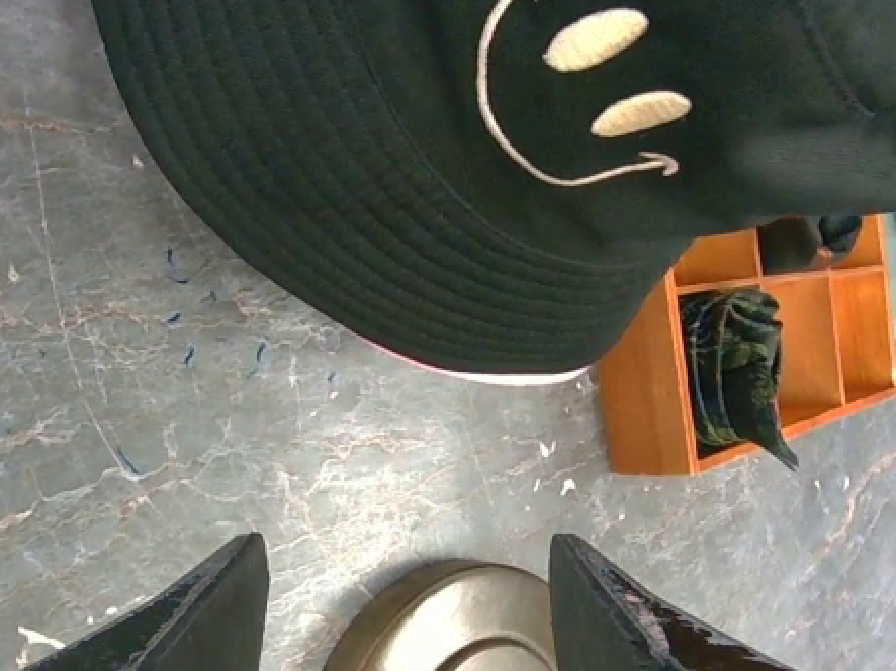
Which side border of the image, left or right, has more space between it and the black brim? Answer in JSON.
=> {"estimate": "right"}
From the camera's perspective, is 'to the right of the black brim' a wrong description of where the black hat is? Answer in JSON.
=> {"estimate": "no"}
